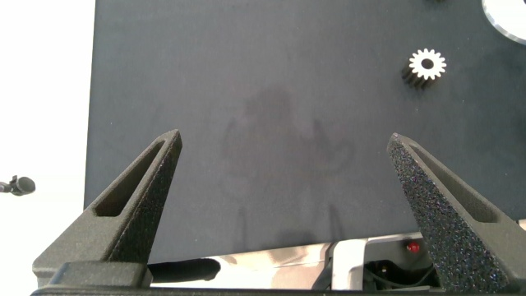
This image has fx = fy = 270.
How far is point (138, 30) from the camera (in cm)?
40.4
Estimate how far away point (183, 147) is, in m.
0.352
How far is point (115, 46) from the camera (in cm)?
40.1
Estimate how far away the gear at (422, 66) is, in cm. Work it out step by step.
Actual size ≈ 3.9 cm
Endpoints: (413, 57), (435, 80)
Size in pixels = √((435 − 413)² + (80 − 57)²) = 32 px
Distance from the camera = focal length × actual size / size in pixels = 270 × 3.9 / 32 = 32.9 cm
